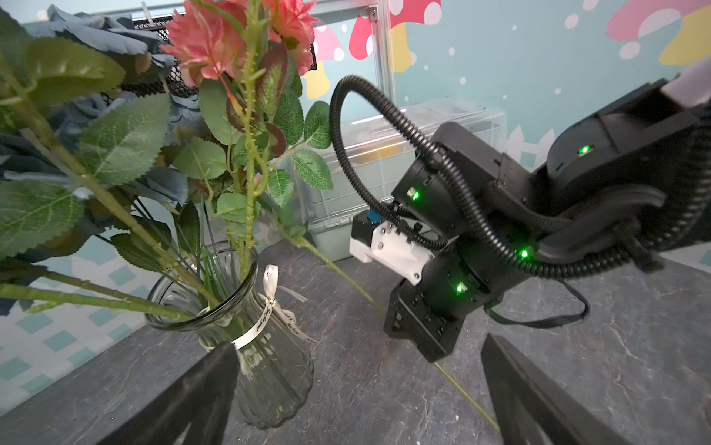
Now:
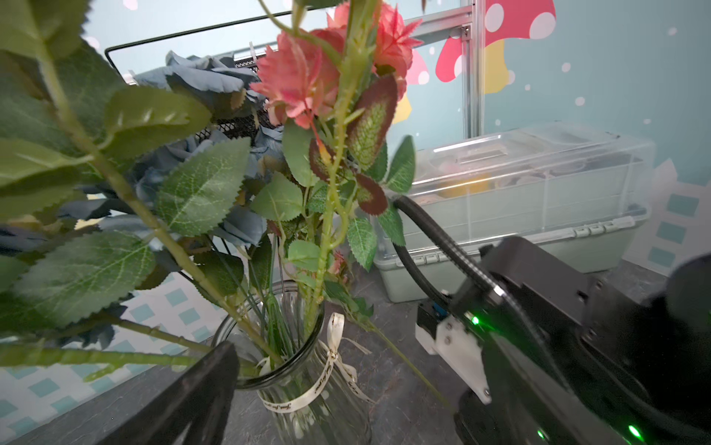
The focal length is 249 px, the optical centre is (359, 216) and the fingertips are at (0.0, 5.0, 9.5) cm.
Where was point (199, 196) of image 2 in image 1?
[122, 147]
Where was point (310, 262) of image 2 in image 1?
[239, 213]
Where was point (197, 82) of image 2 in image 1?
[94, 41]
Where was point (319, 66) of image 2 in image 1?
[221, 31]
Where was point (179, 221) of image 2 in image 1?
[104, 171]
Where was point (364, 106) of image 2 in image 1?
[266, 67]
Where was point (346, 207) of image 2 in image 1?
[264, 157]
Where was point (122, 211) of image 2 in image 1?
[28, 171]
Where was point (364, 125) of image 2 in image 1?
[267, 82]
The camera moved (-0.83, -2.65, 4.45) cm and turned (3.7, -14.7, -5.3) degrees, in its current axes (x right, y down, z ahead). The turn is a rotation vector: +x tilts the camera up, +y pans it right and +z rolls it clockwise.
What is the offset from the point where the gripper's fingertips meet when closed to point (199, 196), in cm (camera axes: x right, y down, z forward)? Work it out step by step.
Match in image 1: (122, 147)
Lens distortion: small, but non-square pixels can throw off triangulation
Estimated depth ≈ 12.7 cm
Right of the camera = (x − centre x) × depth / focal length = (199 − 359) × 12.7 / 249 = -8.2 cm
Down from the camera = (y − centre y) × depth / focal length = (196 − 216) × 12.7 / 249 = -1.0 cm
From the fingertips = (right, down, depth) − fingertips = (-8.2, -1.0, 12.7) − (0.0, 5.0, 9.5) = (-8.2, -6.0, 3.2) cm
Would closing now pinch that exact spot? no
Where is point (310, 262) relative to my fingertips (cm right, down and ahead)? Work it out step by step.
Match in image 1: (239, 213)
Lens distortion: small, but non-square pixels can throw off triangulation
Estimated depth ≈ 18.1 cm
Right of the camera ≈ -3.5 cm
Down from the camera ≈ 3.2 cm
From the fingertips = (right, down, depth) − fingertips = (-3.5, 3.2, 18.1) − (0.0, 5.0, 9.5) = (-3.5, -1.8, 8.6) cm
Would closing now pinch that exact spot? no
